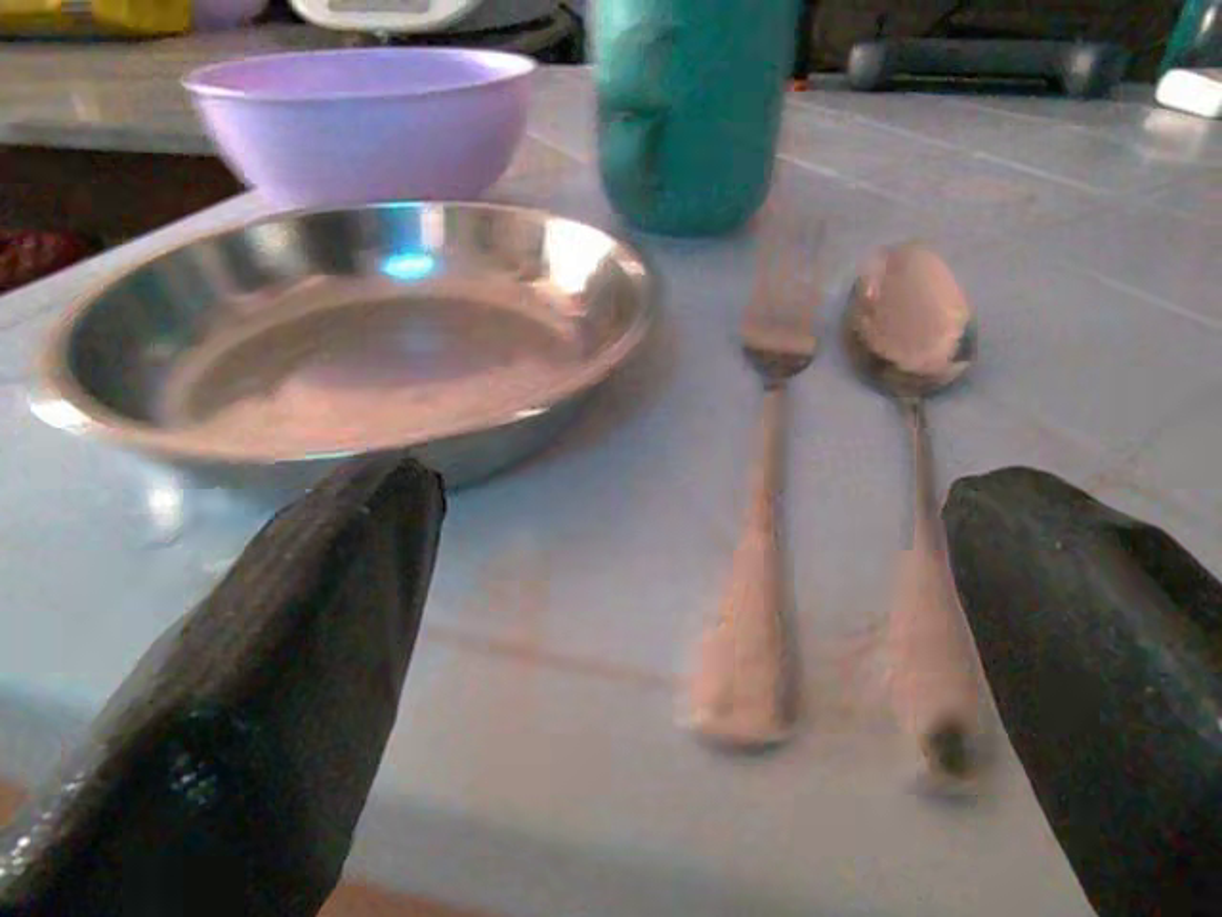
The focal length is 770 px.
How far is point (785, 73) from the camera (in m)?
0.292
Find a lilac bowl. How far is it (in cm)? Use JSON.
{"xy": [363, 125], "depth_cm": 27.6}
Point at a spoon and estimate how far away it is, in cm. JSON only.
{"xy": [909, 325], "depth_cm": 23.6}
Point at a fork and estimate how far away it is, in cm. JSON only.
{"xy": [739, 705], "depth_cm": 13.1}
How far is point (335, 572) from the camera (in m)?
0.069
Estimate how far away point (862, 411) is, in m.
0.210
